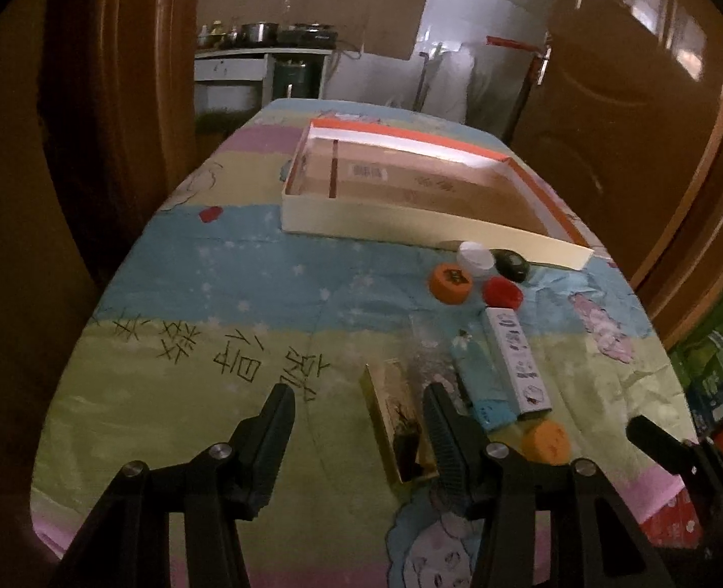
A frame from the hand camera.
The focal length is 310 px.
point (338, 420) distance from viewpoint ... 141 millimeters
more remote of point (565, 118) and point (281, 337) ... Point (565, 118)
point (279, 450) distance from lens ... 88 millimeters
